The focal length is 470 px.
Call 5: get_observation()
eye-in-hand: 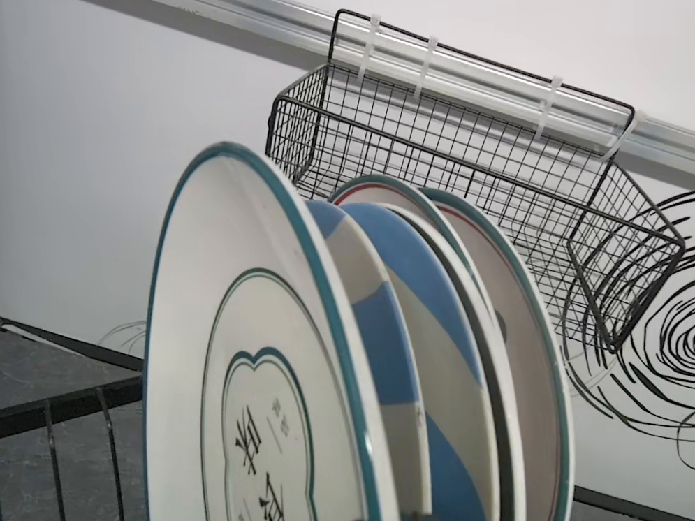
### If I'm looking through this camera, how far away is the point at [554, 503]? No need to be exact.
156 millimeters from the camera.

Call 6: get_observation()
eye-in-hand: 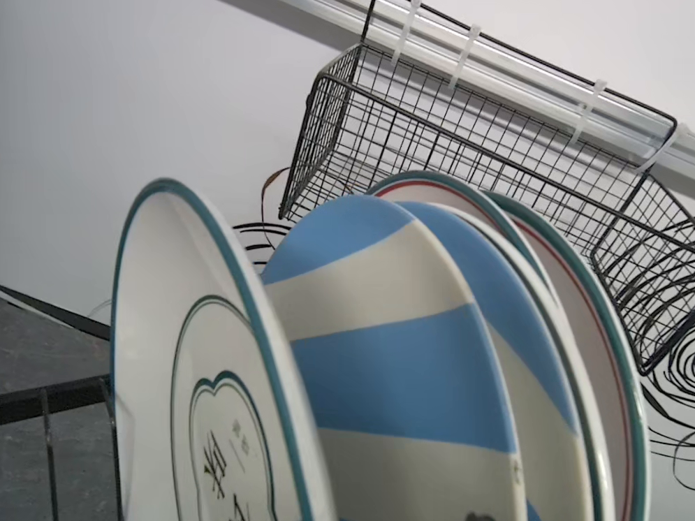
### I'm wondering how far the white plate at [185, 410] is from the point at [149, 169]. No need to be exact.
Somewhere around 411 millimeters.

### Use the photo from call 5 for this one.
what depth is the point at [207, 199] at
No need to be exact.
That's 175 millimeters.

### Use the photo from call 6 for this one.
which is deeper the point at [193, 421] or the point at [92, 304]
The point at [92, 304] is further away.

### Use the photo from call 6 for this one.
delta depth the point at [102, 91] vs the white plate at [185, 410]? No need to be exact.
That's about 329 millimeters.

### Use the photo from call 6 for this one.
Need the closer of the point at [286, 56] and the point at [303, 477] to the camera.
Pretty sure it's the point at [303, 477].

